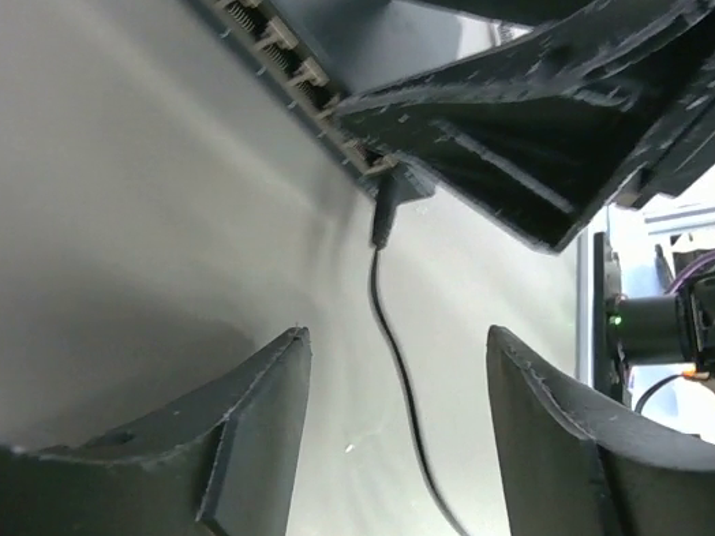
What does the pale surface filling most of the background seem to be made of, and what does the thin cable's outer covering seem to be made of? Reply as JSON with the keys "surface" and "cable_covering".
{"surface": "smooth material, hard to tell exactly which", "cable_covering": "rubber or plastic"}
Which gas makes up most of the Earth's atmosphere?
Nitrogen
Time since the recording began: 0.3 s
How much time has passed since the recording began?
0.3 seconds have passed since the recording began.
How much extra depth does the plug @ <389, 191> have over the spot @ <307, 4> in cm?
Behind the spot @ <307, 4>, at a greater camera distance, sits the plug @ <389, 191>, by 4.0 centimetres.
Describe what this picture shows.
A close-up from a robot's gripper shows dark fingers in the foreground, another black gripper at a device with a row of metal contacts, and a thin dark cable running down over a pale surface.
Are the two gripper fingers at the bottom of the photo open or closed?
The two fingers are open, with a gap between them.
